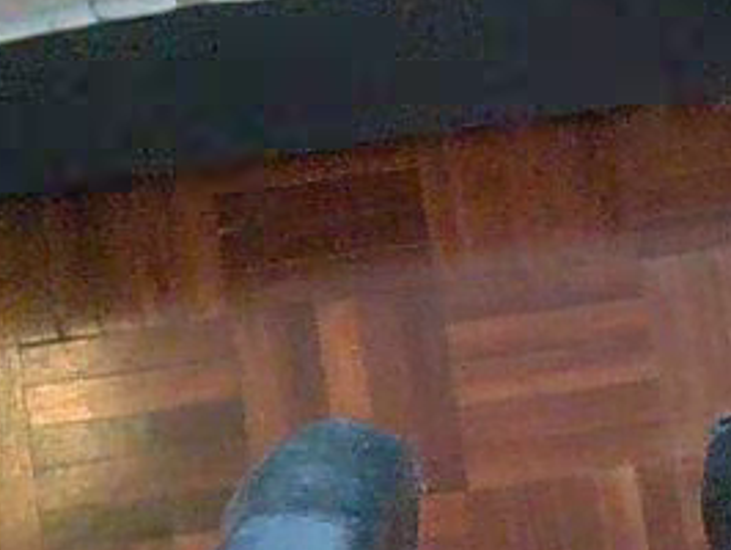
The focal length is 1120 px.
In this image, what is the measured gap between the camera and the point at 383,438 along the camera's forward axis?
9.4cm

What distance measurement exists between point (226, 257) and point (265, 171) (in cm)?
6.0

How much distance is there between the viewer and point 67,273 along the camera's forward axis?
2.374 ft

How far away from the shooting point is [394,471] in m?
0.090

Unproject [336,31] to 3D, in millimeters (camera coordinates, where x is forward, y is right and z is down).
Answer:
(544, -11, -114)

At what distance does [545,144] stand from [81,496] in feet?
1.204

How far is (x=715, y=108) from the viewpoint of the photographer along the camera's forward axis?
724mm

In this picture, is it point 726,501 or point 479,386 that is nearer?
point 726,501

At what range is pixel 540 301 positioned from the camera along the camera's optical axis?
27.83 inches

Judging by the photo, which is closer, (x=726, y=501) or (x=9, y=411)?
(x=726, y=501)

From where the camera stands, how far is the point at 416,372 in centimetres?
70.2

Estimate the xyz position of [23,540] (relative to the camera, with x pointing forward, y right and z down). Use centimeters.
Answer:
(69.4, -20.7, 16.3)

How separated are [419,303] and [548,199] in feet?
0.356

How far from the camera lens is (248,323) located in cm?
71.2

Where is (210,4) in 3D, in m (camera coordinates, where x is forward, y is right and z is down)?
(0.504, -0.064, -0.115)

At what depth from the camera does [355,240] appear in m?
0.719

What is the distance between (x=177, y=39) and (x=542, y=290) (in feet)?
0.949

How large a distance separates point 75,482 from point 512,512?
270 mm

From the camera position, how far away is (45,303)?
721mm

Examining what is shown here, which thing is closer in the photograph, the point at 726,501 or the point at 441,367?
the point at 726,501

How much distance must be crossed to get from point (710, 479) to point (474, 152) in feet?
2.080
